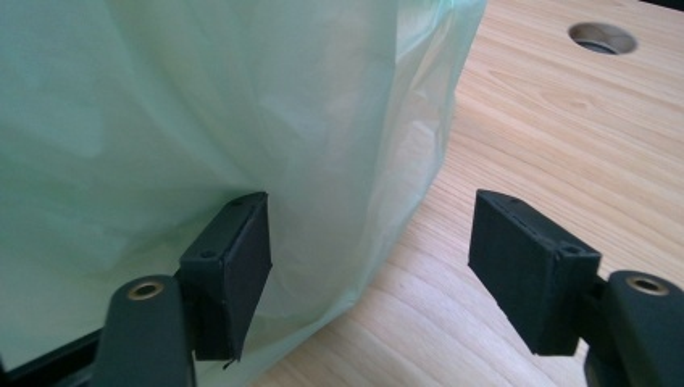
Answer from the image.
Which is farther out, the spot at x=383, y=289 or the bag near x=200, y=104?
the spot at x=383, y=289

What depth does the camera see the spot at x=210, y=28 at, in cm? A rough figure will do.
7 cm

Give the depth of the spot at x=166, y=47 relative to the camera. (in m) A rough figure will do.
0.07 m

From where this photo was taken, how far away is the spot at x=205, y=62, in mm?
73 mm

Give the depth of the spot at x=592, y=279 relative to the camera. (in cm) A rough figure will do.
7 cm

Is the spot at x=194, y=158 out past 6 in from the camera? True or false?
false

